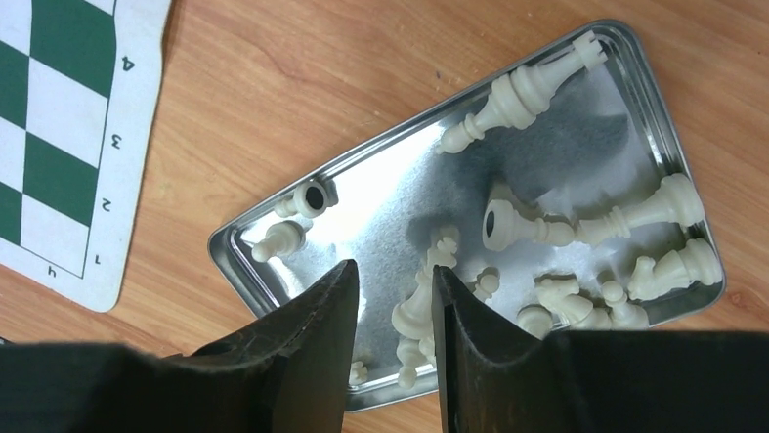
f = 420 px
Input: Does the pawn at (280,242) appear on the left or right relative to the tool tip?
Output: left
Input: gripper pushed 1.2 cm where it points... still short of the pawn at (280,242)? Reply YES or NO.
Output: YES.
Input: From the tips of the fingers, how far forward along the approach axis is the board at (78,32), in cm? Digits only.
Output: 8.6
Input: Could you tell me how far to the left or right the board at (78,32) is from the fingers, in cm? Digits only. Positive means right.
Output: -13.1
